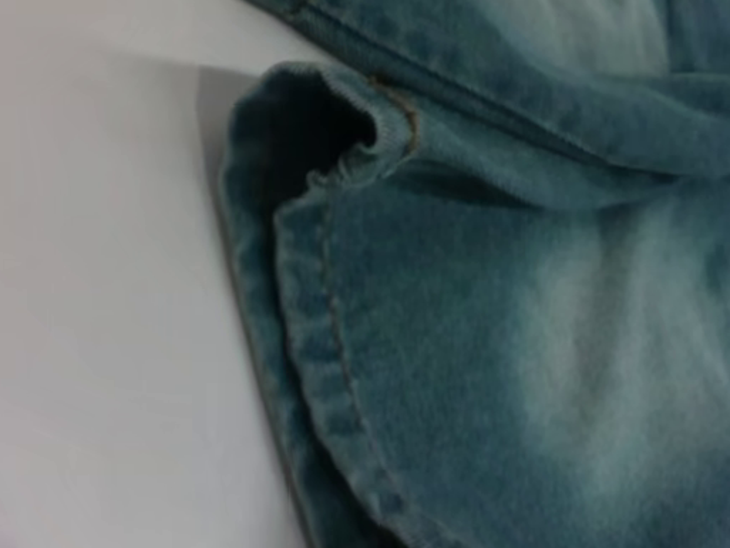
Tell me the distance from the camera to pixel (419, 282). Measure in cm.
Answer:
24.0
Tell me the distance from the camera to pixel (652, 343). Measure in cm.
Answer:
32.5
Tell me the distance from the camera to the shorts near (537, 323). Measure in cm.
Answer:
27.7
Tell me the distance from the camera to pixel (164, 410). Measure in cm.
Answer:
17.7
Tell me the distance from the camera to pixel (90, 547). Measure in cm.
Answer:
16.0
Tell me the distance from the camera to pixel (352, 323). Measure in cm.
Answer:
21.7
